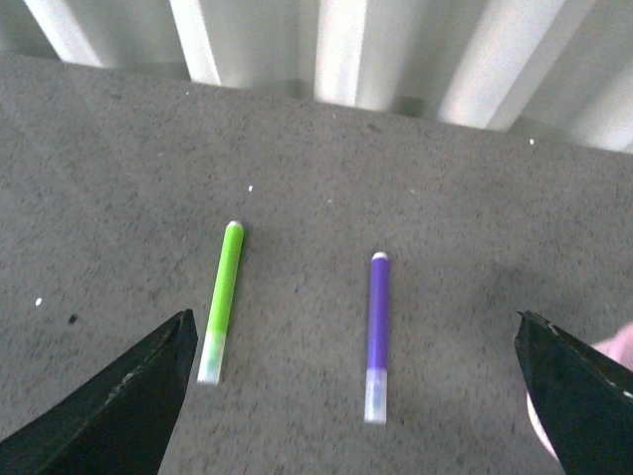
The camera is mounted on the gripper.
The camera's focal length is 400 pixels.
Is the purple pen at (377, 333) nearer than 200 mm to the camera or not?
Nope

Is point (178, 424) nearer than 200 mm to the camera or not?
Nope

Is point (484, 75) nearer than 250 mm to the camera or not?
Nope

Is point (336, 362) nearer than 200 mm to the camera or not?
Nope

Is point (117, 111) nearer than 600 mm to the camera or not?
Yep

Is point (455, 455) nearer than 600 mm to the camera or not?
Yep

